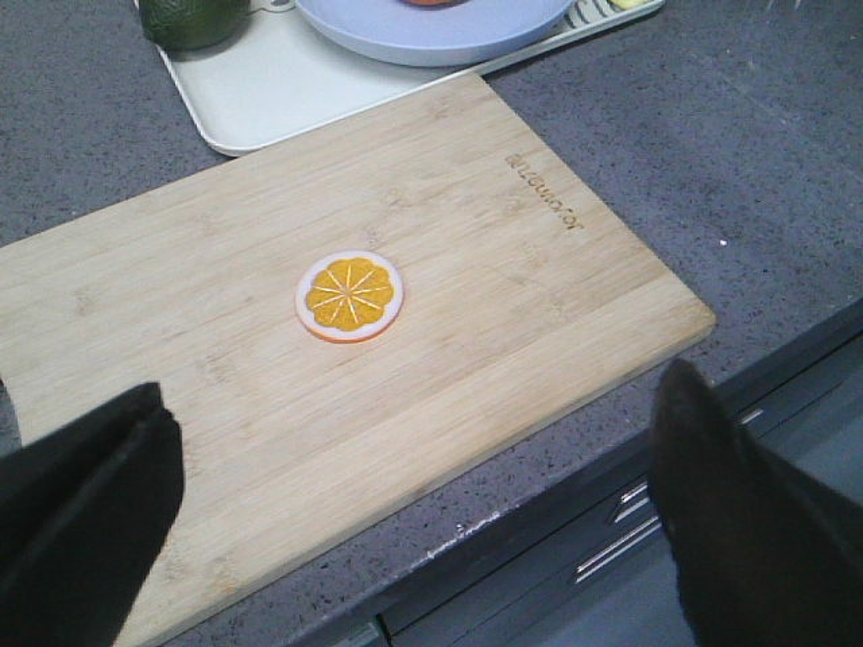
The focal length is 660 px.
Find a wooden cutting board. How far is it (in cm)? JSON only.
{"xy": [537, 302], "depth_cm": 34.7}
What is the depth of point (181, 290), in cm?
35.7
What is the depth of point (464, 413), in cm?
31.3
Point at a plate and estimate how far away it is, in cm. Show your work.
Location: (399, 33)
Edges: (321, 33), (548, 33)
Size in the image = 548 - 321 = 227 px
Real size ≈ 16.2 cm
Distance = focal length × real size / size in the image = 660 × 16.2 / 227 = 47.1 cm
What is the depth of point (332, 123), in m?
0.43
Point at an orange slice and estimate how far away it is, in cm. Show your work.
Location: (348, 299)
Edges: (295, 296), (402, 296)
Size in the image = 402 - 295 = 107 px
Real size ≈ 5.6 cm
Distance = focal length × real size / size in the image = 660 × 5.6 / 107 = 34.5 cm
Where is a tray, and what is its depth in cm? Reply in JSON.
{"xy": [277, 81], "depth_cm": 47.9}
